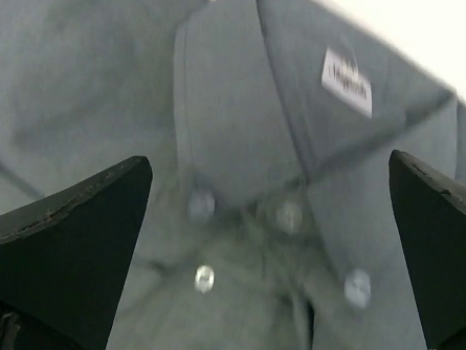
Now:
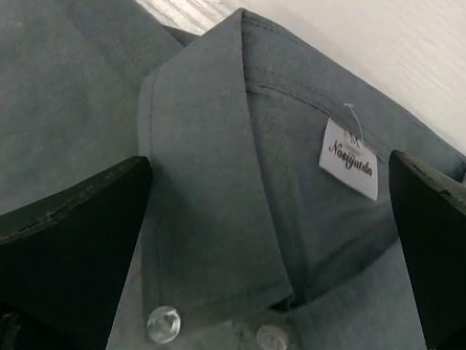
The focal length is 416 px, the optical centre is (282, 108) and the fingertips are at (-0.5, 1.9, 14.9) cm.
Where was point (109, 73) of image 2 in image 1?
[150, 26]
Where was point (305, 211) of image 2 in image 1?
[311, 119]
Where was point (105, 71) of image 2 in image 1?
[147, 25]
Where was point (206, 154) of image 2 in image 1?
[230, 85]
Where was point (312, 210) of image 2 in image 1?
[317, 118]
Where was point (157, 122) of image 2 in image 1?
[189, 64]
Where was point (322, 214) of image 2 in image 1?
[325, 121]
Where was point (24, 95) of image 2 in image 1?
[86, 44]
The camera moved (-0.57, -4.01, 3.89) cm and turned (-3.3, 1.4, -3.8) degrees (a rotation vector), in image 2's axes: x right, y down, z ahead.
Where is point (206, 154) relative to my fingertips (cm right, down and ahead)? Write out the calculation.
Same point in image 1: (230, 85)
Lens distortion: small
With the camera's turn undone = (230, 85) rotated by (3.3, -1.4, 3.8) degrees = (222, 57)
Disparity in y = 57 − 154 = -97 px
Pixels from centre = 57 − 108 = -51 px
Depth = (focal length × move down − pixels from centre × move ahead) / disparity = (416 × (-4.01) − (-51) × 3.89) / (-97) = (-1668.16 − (-198.39)) / (-97) = -1469.77 / (-97) = 15.2 cm
Right of the camera = (x − centre x) × depth / focal length = (206 − 282) × 15.2 / 416 = -2.8 cm
Down from the camera = (y − centre y) × depth / focal length = (154 − 108) × 15.2 / 416 = 1.7 cm
From the fingertips = (right, down, depth) − fingertips = (-2.8, 1.7, 15.2) − (-0.5, 1.9, 14.9) = (-2.3, -0.2, 0.3) cm
Between the fingers? maybe
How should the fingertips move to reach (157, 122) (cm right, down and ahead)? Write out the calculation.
Same point in image 1: (189, 64)
Lens distortion: small
With the camera's turn undone = (189, 64) rotated by (3.3, -1.4, 3.8) degrees = (181, 33)
Disparity in y = 33 − 122 = -89 px
Pixels from centre = 33 − 108 = -75 px
Depth = (focal length × move down − pixels from centre × move ahead) / disparity = (416 × (-4.01) − (-75) × 3.89) / (-89) = (-1668.16 − (-291.75)) / (-89) = -1376.41 / (-89) = 15.5 cm
Right of the camera = (x − centre x) × depth / focal length = (157 − 282) × 15.5 / 416 = -4.7 cm
Down from the camera = (y − centre y) × depth / focal length = (122 − 108) × 15.5 / 416 = 0.5 cm
From the fingertips = (right, down, depth) − fingertips = (-4.7, 0.5, 15.5) − (-0.5, 1.9, 14.9) = (-4.2, -1.4, 0.6) cm
Between the fingers? maybe
